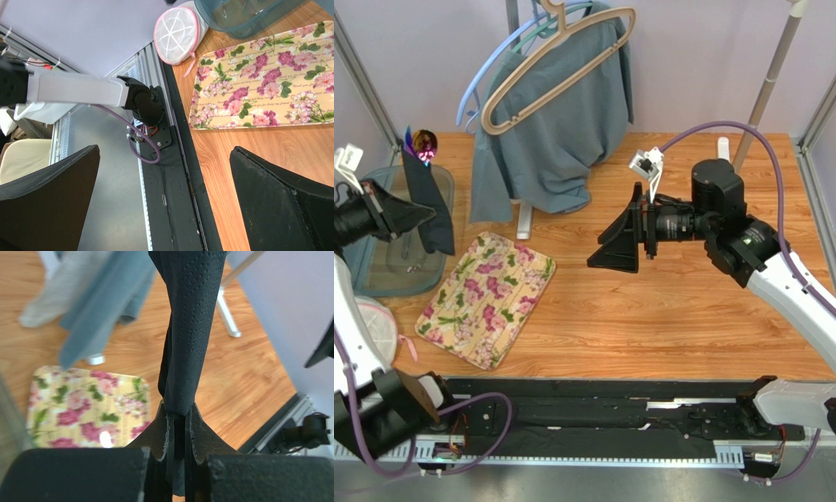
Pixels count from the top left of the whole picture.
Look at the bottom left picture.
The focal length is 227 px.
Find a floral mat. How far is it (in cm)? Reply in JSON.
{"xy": [76, 403], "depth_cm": 40.9}
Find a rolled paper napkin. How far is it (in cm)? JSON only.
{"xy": [193, 330], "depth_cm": 8.3}
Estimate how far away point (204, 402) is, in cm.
60.0
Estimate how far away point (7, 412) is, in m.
0.348
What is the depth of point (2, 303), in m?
0.397
